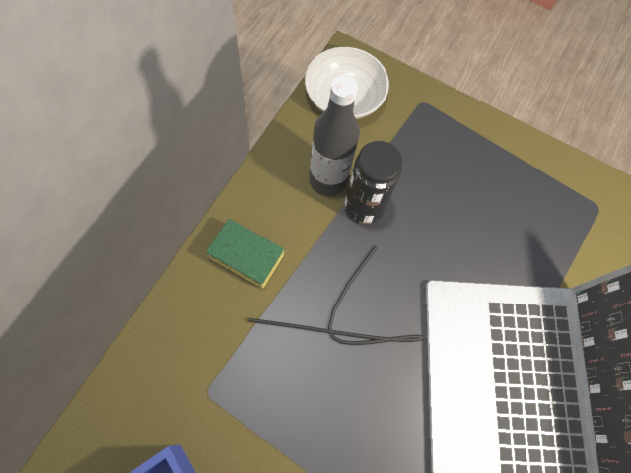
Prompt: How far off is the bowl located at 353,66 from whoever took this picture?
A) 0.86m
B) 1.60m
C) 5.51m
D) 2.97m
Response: A)

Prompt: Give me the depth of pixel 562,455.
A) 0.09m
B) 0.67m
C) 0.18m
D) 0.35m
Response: B)

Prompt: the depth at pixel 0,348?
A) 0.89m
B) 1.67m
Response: A)

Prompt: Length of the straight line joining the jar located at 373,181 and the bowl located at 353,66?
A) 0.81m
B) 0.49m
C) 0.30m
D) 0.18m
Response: C)

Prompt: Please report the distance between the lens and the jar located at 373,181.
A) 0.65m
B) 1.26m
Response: A)

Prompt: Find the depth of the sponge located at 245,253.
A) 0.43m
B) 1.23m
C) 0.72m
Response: C)

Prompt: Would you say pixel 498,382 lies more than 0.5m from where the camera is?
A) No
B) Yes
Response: B)

